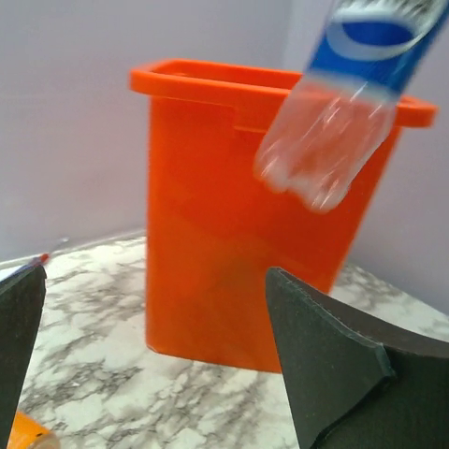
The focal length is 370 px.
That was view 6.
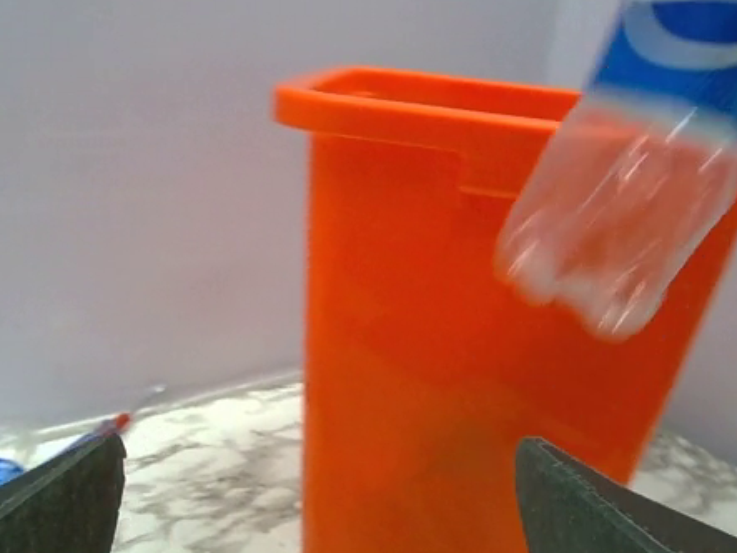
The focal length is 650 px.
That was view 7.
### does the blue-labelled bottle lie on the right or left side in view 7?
Right.

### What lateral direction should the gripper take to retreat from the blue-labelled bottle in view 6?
Left.

